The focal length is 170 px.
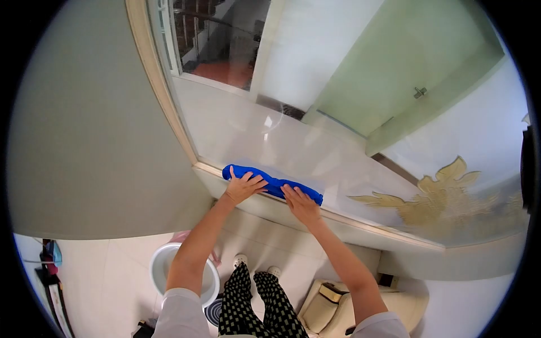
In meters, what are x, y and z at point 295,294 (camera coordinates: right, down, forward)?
(0.200, 1.048, 1.182)

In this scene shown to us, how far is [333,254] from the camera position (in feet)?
1.24

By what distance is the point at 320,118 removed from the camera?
153.5 cm

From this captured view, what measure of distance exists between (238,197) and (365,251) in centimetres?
158.1

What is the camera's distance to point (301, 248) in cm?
131.4

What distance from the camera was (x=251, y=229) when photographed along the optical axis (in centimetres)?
129.9

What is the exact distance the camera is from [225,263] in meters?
1.16

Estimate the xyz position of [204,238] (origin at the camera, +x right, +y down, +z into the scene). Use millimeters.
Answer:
(-146, 149, 337)

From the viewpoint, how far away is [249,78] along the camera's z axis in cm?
138.5

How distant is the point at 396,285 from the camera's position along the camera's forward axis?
119.1 cm

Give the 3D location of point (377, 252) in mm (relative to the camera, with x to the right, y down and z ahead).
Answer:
(1124, 881, 1442)

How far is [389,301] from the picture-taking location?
0.62m

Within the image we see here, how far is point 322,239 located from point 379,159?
5.216ft

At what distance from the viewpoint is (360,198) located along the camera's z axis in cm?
39.8

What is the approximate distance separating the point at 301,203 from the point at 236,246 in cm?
99.3

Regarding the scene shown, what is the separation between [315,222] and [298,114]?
1.26 meters
